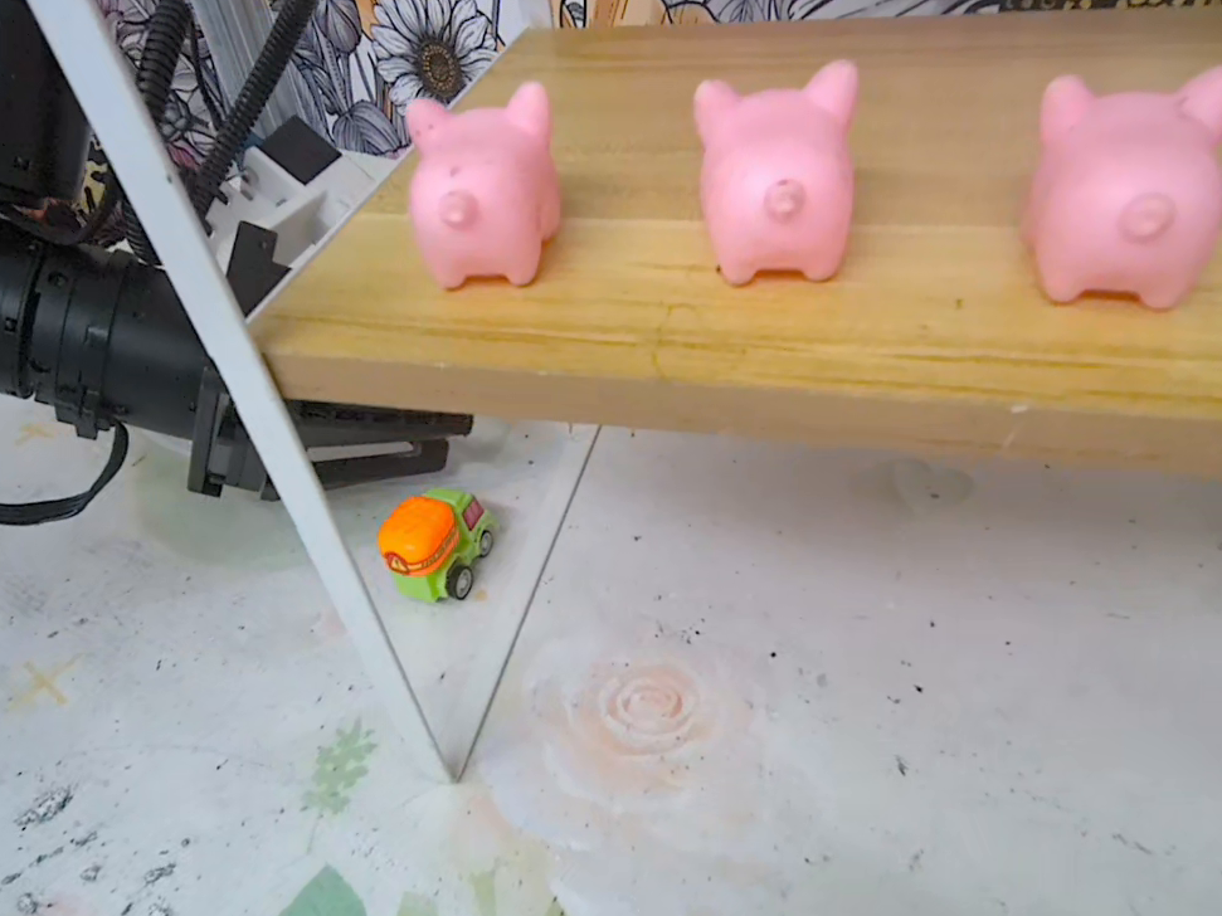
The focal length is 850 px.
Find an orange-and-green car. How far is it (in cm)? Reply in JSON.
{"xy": [441, 531], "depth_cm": 32.8}
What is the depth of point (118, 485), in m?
0.42
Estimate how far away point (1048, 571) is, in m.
0.33
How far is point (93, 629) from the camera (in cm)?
35.9
